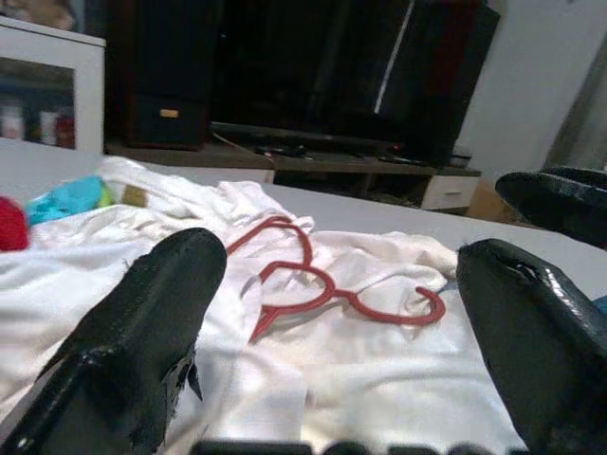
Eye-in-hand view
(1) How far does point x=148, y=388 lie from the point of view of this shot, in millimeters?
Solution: 66 mm.
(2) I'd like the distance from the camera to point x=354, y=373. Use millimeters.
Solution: 234 mm.
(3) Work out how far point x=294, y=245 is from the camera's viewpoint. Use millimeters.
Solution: 418 mm.
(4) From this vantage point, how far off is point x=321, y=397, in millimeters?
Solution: 214 mm.
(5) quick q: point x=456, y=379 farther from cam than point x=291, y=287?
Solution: No.
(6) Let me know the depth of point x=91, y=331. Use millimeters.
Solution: 60 mm.
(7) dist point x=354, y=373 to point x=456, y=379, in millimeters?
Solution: 61 mm.
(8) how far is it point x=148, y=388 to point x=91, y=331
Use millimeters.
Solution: 14 mm.
